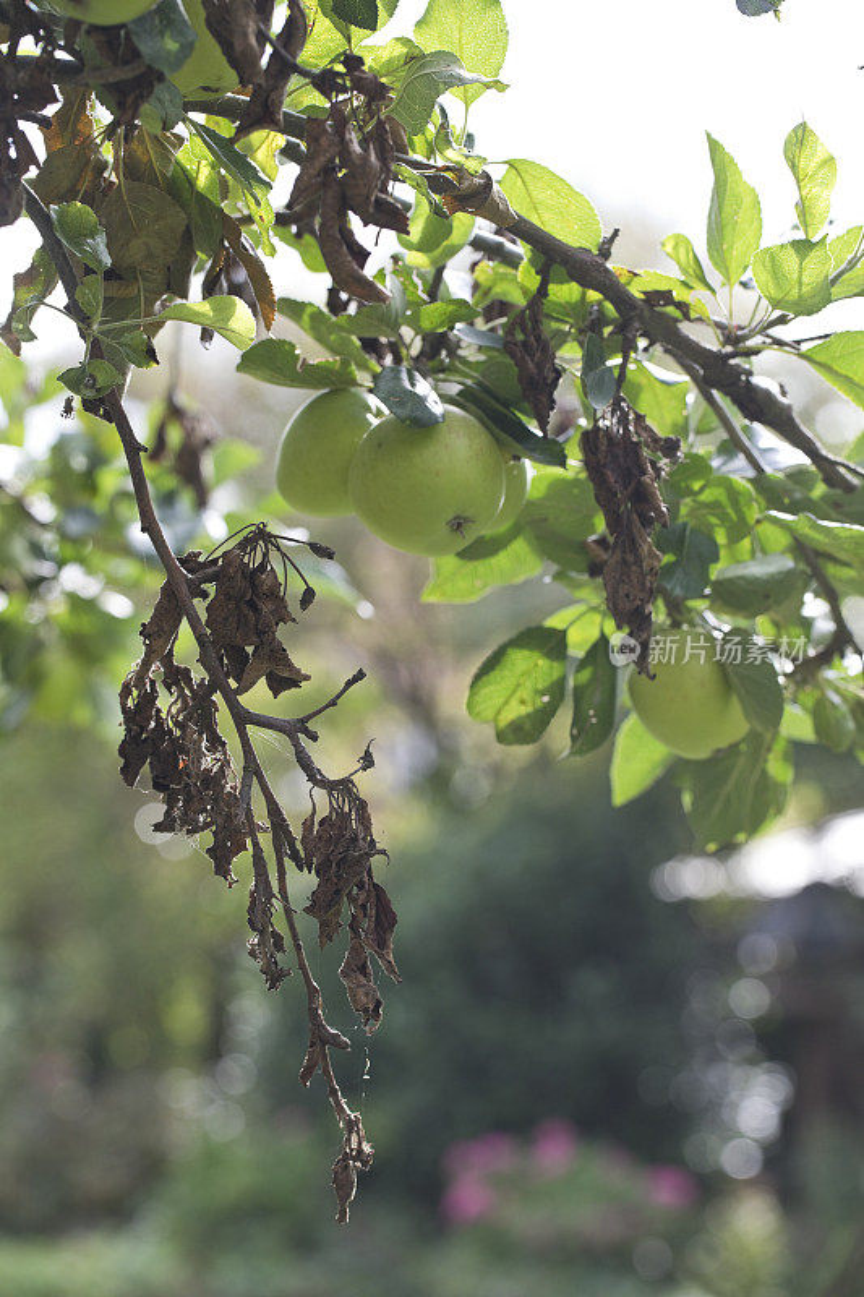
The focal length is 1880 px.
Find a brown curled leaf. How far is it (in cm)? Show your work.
Pixel: (344, 247)
Endpoints: (323, 177), (363, 300)
Size in pixels = √((363 − 323)² + (300 − 177)²) = 129 px
True size ≈ 5.2 cm
Distance = focal length × true size / size in pixels = 1880 × 5.2 / 129 = 75.8 cm
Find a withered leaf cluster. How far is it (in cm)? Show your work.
Pixel: (230, 816)
Endpoints: (166, 433), (347, 1218)
Size in pixels = √((347 − 166)² + (1218 − 433)²) = 806 px
True size ≈ 31.9 cm
Distance = focal length × true size / size in pixels = 1880 × 31.9 / 806 = 74.4 cm
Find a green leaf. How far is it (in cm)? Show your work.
Pixel: (731, 216)
Endpoints: (717, 140), (736, 282)
Size in pixels = √((736 − 717)² + (282 − 140)²) = 143 px
True size ≈ 6.6 cm
Distance = focal length × true size / size in pixels = 1880 × 6.6 / 143 = 86.8 cm
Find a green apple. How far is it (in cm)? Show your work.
Pixel: (428, 482)
Endpoints: (350, 492), (503, 474)
Size in pixels = √((503 − 350)² + (492 − 474)²) = 154 px
True size ≈ 6.8 cm
Distance = focal length × true size / size in pixels = 1880 × 6.8 / 154 = 83.0 cm
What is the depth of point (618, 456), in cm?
83.0
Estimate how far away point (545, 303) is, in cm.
85.9
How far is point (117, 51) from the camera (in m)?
0.673
